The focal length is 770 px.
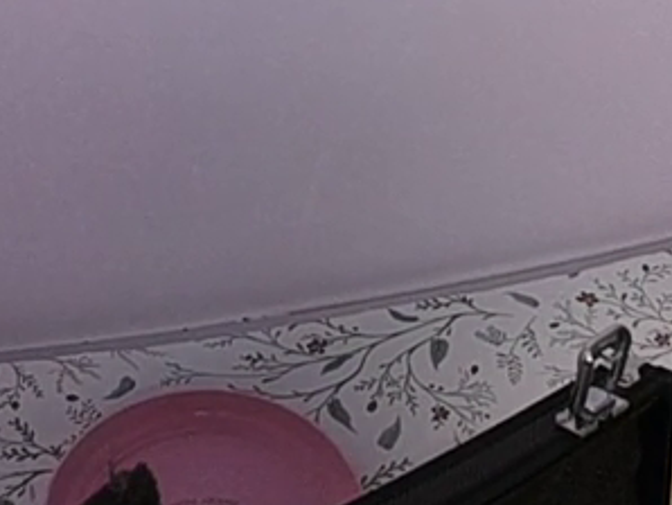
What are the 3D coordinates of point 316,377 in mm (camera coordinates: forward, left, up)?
(575, 15, -94)

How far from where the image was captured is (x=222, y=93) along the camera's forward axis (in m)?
0.506

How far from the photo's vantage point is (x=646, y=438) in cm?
28.7

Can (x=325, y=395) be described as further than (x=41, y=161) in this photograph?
Yes

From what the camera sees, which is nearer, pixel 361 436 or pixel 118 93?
pixel 118 93

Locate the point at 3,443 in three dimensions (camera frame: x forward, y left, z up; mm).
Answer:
(508, 237, -141)

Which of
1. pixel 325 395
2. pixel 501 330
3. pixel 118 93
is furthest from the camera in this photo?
pixel 501 330

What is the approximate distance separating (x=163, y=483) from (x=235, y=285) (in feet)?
0.591

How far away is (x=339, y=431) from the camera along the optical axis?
1.759 feet

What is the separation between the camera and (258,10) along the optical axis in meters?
0.475

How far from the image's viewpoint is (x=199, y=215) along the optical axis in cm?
56.2

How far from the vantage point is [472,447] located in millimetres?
271

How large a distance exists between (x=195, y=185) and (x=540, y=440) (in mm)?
349

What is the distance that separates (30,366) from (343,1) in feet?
1.178

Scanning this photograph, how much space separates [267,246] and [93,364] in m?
0.164

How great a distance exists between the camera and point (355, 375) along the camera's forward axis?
57.7 centimetres

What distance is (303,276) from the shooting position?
62.6cm

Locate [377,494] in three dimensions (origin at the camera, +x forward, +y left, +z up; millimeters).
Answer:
(255, -13, -83)

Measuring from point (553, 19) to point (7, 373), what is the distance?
49.4 centimetres

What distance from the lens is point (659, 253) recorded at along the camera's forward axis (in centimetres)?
69.1

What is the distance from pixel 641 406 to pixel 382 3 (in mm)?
326

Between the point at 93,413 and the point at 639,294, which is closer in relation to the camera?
the point at 93,413

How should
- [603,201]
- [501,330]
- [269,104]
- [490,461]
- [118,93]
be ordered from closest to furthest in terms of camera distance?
[490,461] → [118,93] → [269,104] → [501,330] → [603,201]
